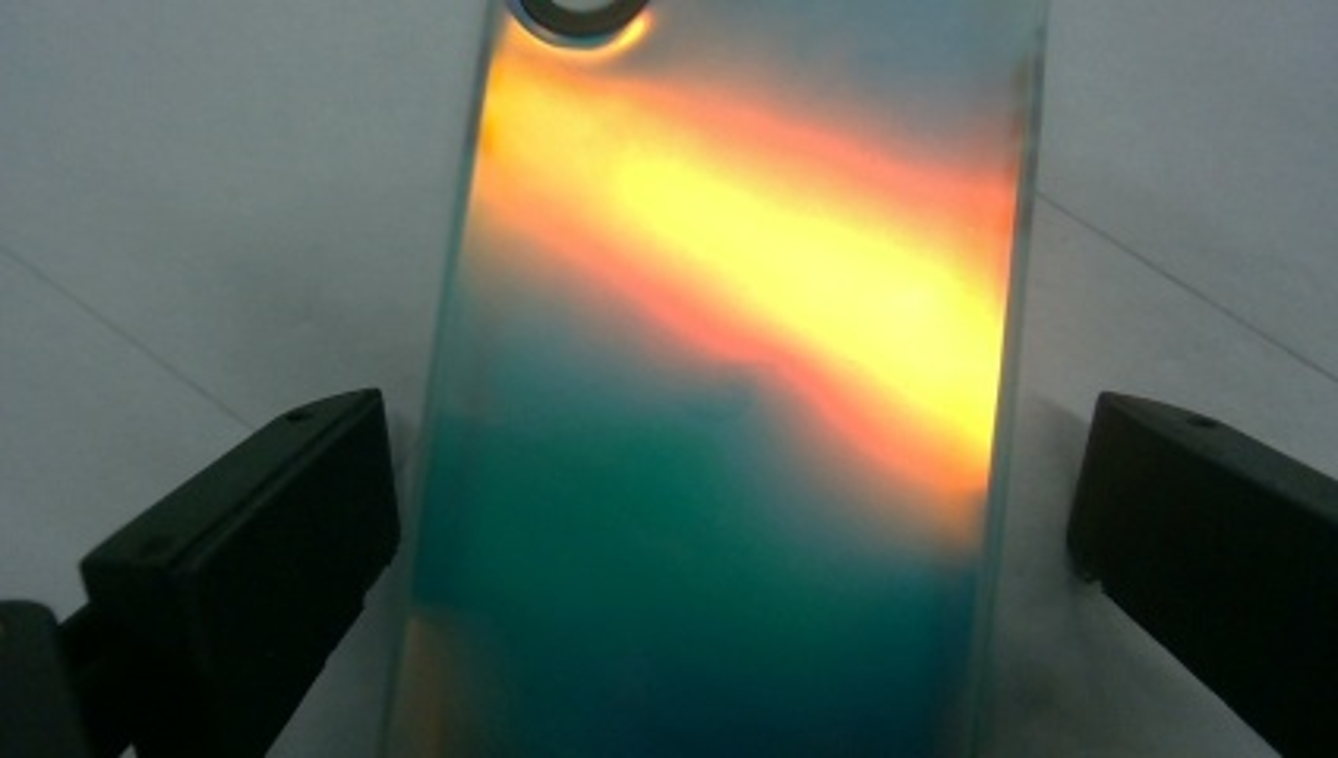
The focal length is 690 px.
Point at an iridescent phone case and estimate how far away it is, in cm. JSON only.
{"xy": [705, 554], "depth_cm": 8.6}
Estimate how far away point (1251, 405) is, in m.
0.096
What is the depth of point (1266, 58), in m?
0.099
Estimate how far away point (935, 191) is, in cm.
9.9
